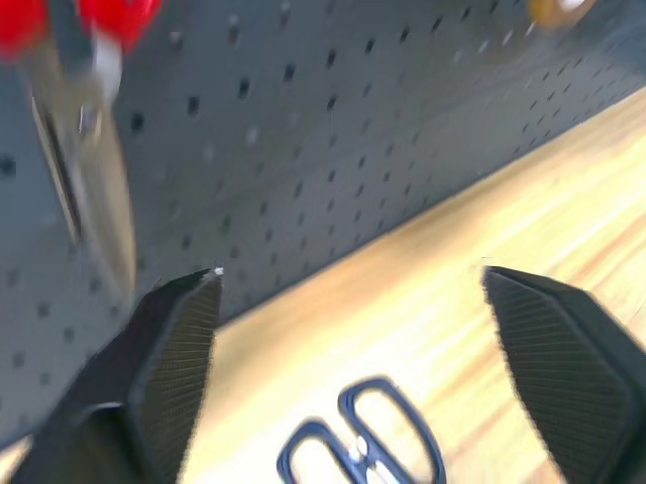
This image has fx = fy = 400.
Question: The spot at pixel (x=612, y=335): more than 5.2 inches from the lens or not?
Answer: no

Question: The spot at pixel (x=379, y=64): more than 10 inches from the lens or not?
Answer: no

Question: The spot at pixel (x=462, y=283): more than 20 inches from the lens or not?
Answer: no

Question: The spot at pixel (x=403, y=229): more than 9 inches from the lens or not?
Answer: yes

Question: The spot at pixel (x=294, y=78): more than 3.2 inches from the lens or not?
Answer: yes

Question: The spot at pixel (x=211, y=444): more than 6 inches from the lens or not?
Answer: yes

